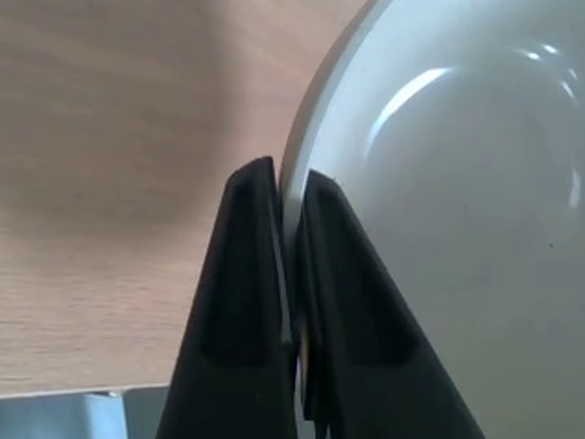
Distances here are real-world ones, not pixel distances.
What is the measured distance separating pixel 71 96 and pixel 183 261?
0.055m

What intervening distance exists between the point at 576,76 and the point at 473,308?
66 millimetres

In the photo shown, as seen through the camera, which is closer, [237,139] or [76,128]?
[76,128]

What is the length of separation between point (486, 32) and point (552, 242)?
0.061m

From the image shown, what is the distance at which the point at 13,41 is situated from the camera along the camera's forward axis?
13.5 centimetres

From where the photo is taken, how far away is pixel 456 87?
0.154 m

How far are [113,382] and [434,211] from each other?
94mm

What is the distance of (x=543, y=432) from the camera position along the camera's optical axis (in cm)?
15.7

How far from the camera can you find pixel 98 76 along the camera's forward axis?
0.154m

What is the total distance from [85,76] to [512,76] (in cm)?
11.0

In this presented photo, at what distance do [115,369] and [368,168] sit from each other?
0.267 feet

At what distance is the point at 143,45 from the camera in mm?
167

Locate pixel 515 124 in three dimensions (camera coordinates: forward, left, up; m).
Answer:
(0.161, -0.058, 0.025)

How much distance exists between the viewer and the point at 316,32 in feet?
0.771

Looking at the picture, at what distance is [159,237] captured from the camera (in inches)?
6.42

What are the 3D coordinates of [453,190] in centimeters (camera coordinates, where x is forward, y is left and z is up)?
(15.9, -4.1, 0.7)

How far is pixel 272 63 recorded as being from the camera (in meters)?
0.213

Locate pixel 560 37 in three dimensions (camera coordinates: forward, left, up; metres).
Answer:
(0.152, -0.066, 0.045)

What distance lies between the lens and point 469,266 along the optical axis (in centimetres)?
16.4

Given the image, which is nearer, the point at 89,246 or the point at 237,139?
the point at 89,246
